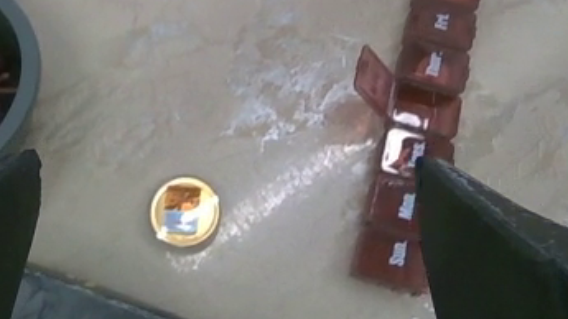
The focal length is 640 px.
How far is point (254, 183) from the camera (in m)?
0.360
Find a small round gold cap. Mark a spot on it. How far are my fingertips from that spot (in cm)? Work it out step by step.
Where the fingertips would meet: at (225, 172), depth ≈ 14.8 cm
Small round gold cap: at (185, 211), depth ≈ 33.9 cm
Ahead = object depth - fingertip depth = 33.9 - 14.8 = 19.1 cm
Right of the fingertips ≈ -3.2 cm
Down from the fingertips ≈ 5.2 cm
Distance = √(ahead² + right² + down²) = √(19.1² + (-3.2)² + 5.2²) = 20.1 cm
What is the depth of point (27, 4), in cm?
39.4
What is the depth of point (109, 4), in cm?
39.9
